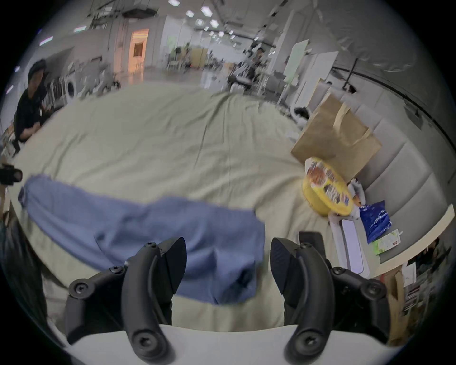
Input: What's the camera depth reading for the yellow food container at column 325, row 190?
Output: 10.7 inches
